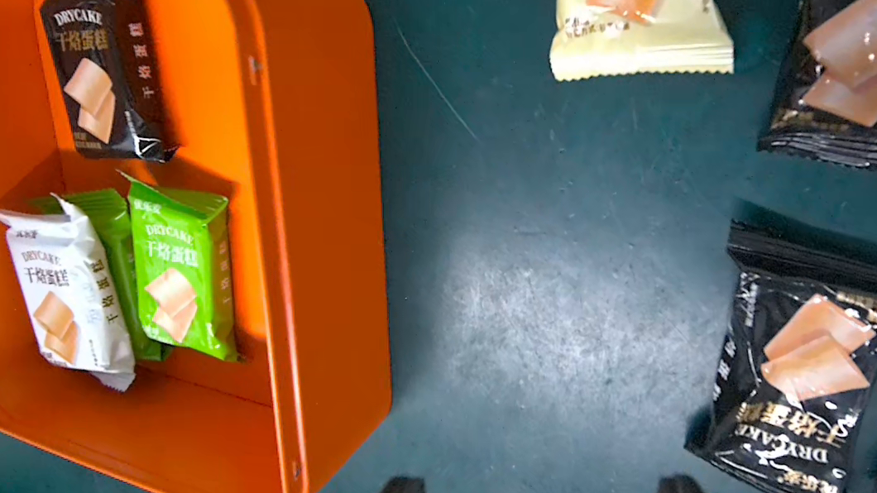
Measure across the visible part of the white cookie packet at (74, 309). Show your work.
Actual size: about 7.5 cm
Opposite edges: (42, 214), (99, 379)
Size in the image = sqrt((99 - 42)^2 + (379 - 214)^2) = 175 px
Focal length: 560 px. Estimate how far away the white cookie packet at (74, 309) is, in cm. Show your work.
Depth = focal length * actual size / size in the image = 560 * 7.5 / 175 = 24.0 cm
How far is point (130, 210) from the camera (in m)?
0.26
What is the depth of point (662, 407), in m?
0.20
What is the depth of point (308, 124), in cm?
18.2
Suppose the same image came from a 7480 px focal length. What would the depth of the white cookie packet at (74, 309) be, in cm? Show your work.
Depth = focal length * actual size / size in the image = 7480 * 7.5 / 175 = 320.6 cm
